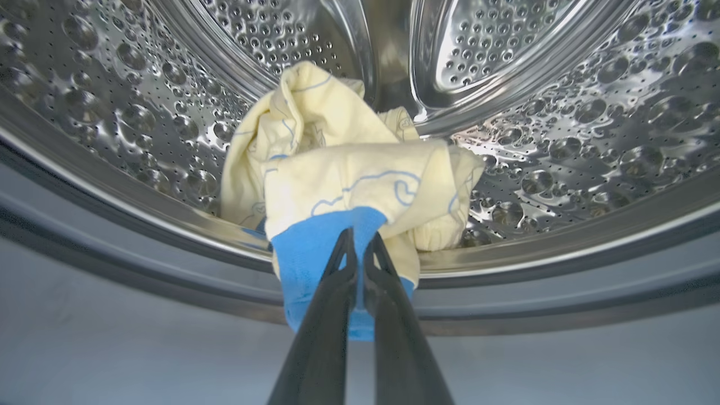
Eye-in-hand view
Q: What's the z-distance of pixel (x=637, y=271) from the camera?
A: It's 114mm away.
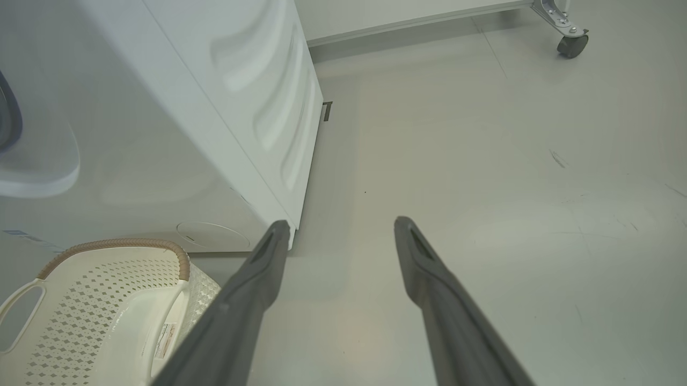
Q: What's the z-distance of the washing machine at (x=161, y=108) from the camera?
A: It's 218mm away.
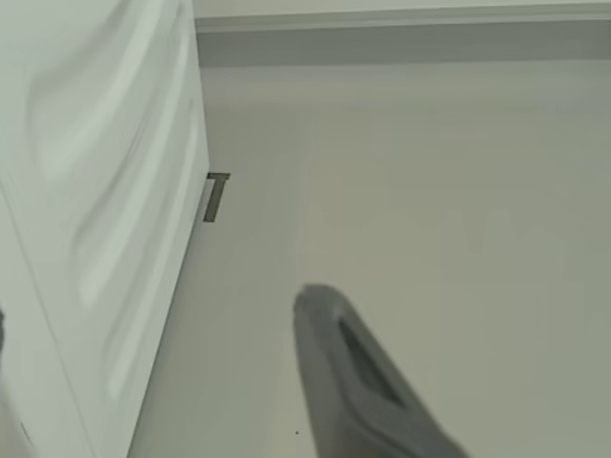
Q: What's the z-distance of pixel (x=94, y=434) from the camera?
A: It's 447mm away.
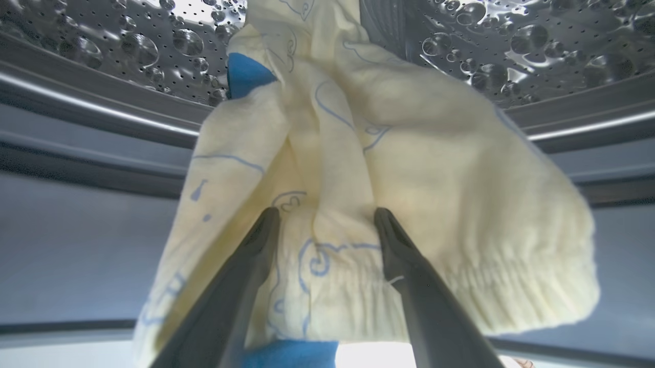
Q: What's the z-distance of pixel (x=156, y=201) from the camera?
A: It's 110mm away.
